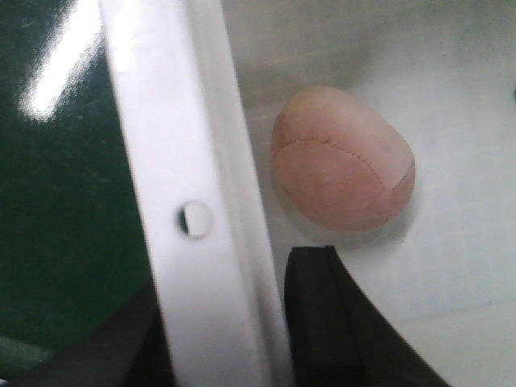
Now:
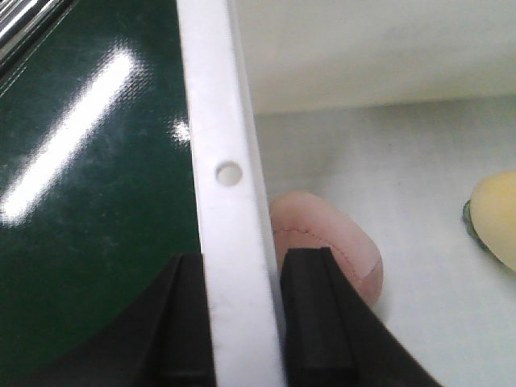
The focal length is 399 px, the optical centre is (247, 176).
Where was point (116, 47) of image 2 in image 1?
out of view
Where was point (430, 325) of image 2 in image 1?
[462, 214]
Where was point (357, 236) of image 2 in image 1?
[387, 142]
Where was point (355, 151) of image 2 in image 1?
[389, 20]
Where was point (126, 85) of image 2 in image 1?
out of view
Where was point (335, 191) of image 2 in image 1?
[363, 74]
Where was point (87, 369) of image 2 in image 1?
on the gripper
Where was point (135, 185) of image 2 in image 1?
hidden
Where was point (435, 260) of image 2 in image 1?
[475, 145]
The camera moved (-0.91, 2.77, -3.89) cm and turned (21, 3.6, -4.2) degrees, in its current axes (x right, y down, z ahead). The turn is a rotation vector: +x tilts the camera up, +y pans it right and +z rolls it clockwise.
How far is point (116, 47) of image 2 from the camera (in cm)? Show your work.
Match in image 1: out of view, so can't triangulate
Estimated depth ≈ 38.4 cm
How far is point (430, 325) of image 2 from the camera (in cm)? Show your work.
Match in image 1: (462, 214)
Lens distortion: small
With the camera's turn undone = (462, 214) rotated by (-21, -3.6, 4.2) degrees = (444, 387)
Disparity in y = 387 - 325 = 62 px
Pixels from centre = 387 - 176 = 211 px
Depth = (focal length × move down - pixels from centre × move ahead) / disparity = (399 × 2.77 - 211 × (-3.89)) / 62 = (1105.23 - (-820.79)) / 62 = 1926.02 / 62 = 31.1 cm
